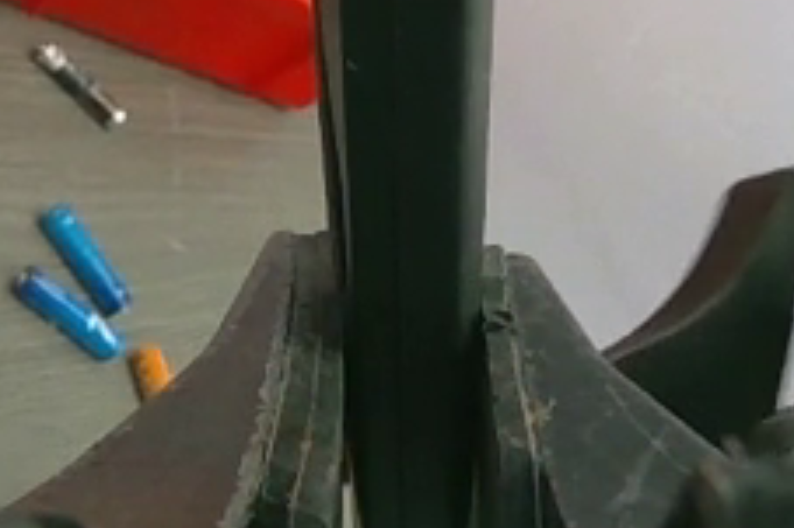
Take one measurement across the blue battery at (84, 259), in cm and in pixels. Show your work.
Real span: about 4.2 cm
Edge pixels: (49, 209), (119, 309)
Span in pixels = sqrt((119 - 49)^2 + (309 - 209)^2) = 122 px
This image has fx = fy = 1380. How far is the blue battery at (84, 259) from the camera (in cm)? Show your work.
Distance = focal length * real span / span in pixels = 1380 * 4.2 / 122 = 47.5 cm
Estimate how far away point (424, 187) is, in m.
0.104
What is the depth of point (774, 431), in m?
0.160
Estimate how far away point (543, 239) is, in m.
0.820
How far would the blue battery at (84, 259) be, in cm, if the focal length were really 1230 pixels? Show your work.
Distance = focal length * real span / span in pixels = 1230 * 4.2 / 122 = 42.3 cm
